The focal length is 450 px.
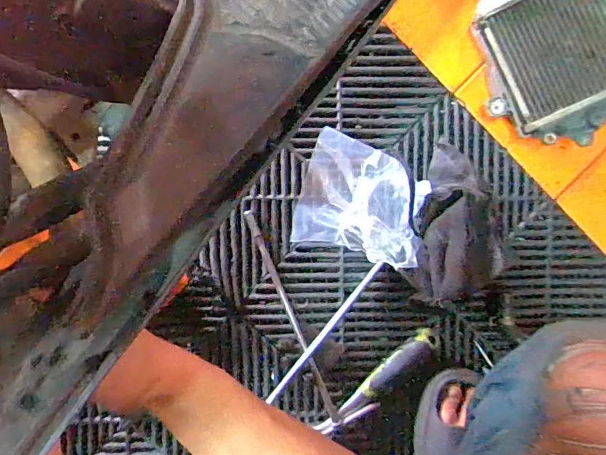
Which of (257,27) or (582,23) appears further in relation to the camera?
(582,23)

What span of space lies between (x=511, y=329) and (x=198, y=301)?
1.400ft

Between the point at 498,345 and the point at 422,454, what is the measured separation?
0.182 metres

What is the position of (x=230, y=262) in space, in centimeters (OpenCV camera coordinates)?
(-9.6, 4.7, 59.2)

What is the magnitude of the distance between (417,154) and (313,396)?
35.8 centimetres

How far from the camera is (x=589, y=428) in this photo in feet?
0.834

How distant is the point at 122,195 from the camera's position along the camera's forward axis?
0.453 feet

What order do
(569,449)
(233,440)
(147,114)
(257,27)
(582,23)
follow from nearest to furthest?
1. (147,114)
2. (257,27)
3. (569,449)
4. (233,440)
5. (582,23)

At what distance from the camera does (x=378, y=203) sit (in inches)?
23.90

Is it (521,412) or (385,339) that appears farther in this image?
(385,339)

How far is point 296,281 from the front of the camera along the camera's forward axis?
1.991 ft

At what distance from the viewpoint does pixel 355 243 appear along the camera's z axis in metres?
0.556

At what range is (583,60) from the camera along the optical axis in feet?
1.654

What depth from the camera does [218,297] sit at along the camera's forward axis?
0.589m

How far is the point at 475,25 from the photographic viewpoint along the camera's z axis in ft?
1.824

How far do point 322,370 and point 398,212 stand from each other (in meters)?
0.240

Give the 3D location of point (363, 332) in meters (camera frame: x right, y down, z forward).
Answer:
(0.084, 0.145, 0.617)

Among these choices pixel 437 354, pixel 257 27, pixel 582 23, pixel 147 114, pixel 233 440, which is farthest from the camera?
pixel 437 354

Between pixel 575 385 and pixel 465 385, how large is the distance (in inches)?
13.71

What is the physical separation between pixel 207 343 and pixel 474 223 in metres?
0.371

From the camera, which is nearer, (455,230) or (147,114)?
(147,114)

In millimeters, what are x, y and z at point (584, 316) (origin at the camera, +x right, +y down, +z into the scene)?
(397, 125, 631)

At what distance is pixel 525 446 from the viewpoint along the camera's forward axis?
0.933 ft
